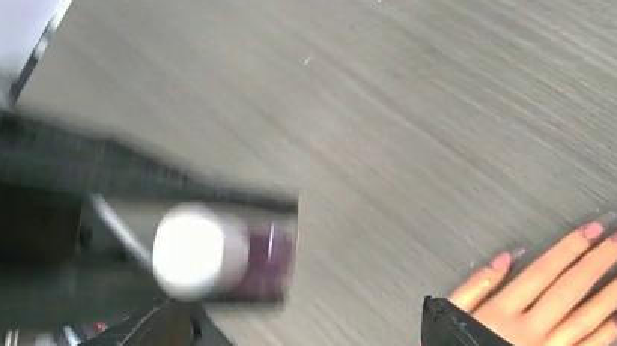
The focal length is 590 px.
Robot, is the bottle seen at (265, 254) under 4.2 centimetres from your finger tips? Write 1 for yes and 0 for no.
1
Robot, is the nails seen at (592, 232) under 20 centimetres from your finger tips? Write 1 for yes and 0 for no.
0
